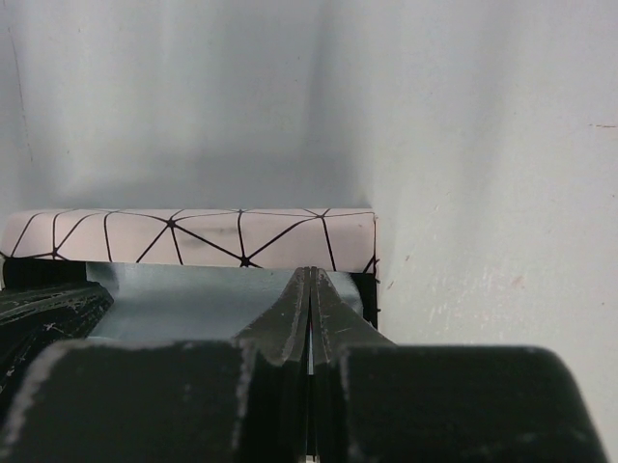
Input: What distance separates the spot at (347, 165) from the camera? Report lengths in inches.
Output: That's 6.6 inches.
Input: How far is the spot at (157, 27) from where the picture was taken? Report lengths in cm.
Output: 17.1 centimetres or so.
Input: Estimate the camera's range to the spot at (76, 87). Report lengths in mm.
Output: Estimated at 181 millimetres.
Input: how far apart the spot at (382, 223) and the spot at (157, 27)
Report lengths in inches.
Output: I'd say 5.4 inches.
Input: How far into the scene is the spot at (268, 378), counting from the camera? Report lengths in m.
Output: The spot at (268, 378) sits about 0.042 metres away.
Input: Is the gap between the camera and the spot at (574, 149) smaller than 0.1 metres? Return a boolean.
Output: false
